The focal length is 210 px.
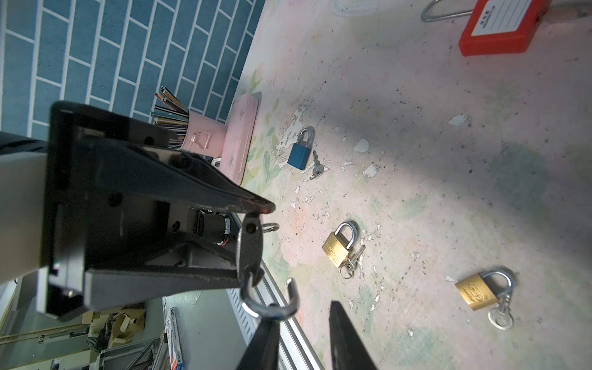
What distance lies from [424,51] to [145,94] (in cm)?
64.2

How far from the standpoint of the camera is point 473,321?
6.69 inches

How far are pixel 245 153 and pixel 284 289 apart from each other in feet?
0.971

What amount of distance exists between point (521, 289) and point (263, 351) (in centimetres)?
19.6

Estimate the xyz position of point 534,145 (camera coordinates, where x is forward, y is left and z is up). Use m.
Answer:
(0.159, -0.179, 0.035)

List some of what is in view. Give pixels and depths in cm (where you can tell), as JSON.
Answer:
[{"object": "small metal ring", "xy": [270, 227]}, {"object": "dark padlock", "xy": [248, 253], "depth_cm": 10.4}]

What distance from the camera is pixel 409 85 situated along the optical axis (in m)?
0.236

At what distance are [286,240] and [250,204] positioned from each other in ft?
0.830

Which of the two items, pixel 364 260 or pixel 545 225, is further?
pixel 364 260

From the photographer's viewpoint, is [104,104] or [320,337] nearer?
[320,337]

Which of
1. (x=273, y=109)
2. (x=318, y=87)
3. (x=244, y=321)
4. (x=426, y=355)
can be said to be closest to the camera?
(x=426, y=355)

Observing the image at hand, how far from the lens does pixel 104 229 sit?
0.334 feet

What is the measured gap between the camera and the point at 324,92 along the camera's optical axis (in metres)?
0.334

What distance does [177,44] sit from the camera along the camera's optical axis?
53.8 centimetres

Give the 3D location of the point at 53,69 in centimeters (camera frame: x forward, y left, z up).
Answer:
(44.7, 52.9, 25.0)

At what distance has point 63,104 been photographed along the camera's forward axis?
9.4 centimetres

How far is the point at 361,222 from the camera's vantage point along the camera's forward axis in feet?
0.838

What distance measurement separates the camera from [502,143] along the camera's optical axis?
0.173 m
